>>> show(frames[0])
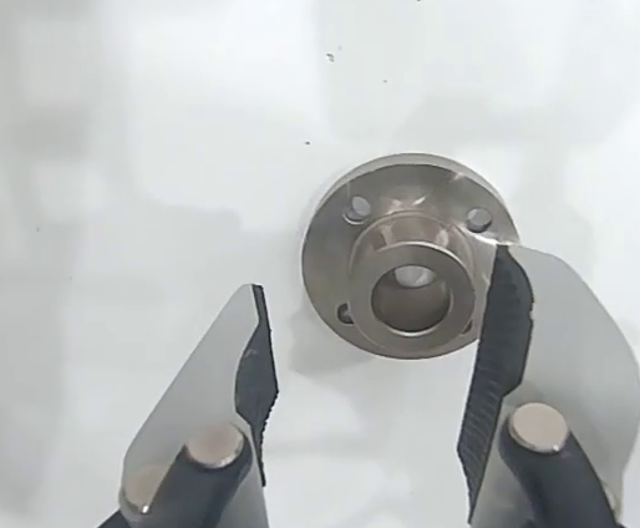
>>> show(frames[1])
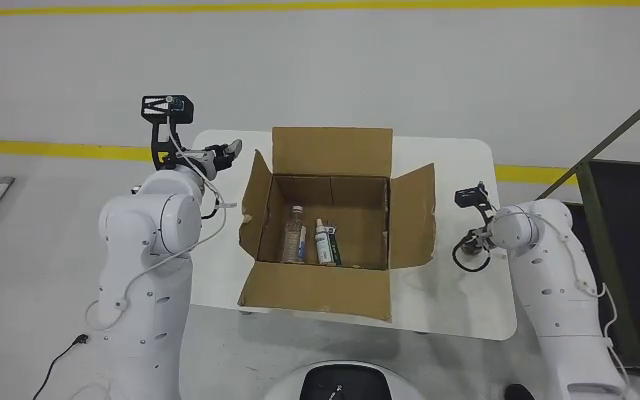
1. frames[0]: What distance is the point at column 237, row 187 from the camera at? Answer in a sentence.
The depth of the point at column 237, row 187 is 15.3 centimetres.
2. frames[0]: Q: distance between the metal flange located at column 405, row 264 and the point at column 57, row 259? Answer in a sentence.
The direct distance between the metal flange located at column 405, row 264 and the point at column 57, row 259 works out to 9.7 centimetres.
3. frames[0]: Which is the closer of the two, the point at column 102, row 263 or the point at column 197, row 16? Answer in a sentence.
Of the two, the point at column 102, row 263 and the point at column 197, row 16, the one nearest the camera is the point at column 197, row 16.
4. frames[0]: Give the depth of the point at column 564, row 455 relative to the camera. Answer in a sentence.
The point at column 564, row 455 lies at roughly 7.5 centimetres from the camera.
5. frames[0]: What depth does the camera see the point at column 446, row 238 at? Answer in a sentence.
The distance between the camera and the point at column 446, row 238 comes out to 13.4 centimetres.
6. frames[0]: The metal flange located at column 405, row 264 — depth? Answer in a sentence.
From the lens, the metal flange located at column 405, row 264 is about 13.6 centimetres away.
